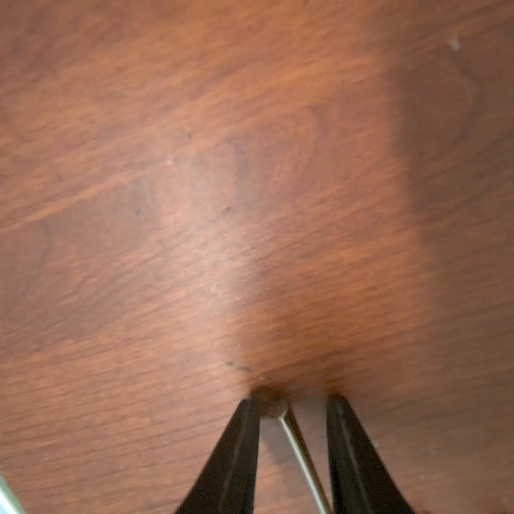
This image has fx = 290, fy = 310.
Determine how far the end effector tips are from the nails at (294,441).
0.6 centimetres
